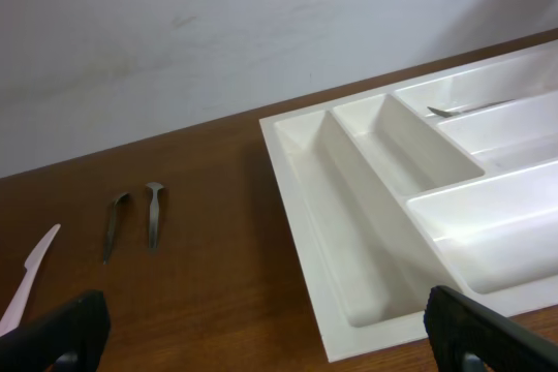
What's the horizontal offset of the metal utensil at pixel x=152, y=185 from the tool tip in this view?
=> Around 17 cm to the left.
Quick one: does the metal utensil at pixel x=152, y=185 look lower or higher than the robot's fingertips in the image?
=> In the image, the metal utensil at pixel x=152, y=185 appears higher than the robot's fingertips.
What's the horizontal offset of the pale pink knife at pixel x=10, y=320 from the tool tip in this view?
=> Around 26 cm to the left.
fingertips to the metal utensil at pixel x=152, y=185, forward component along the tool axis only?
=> Around 36 cm forward.
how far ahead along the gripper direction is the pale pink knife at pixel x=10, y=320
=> Something like 17 cm.
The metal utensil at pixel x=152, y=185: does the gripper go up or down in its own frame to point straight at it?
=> It's down in the gripper's frame.
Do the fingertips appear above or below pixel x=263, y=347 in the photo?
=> In the photo, the fingertips are above pixel x=263, y=347.
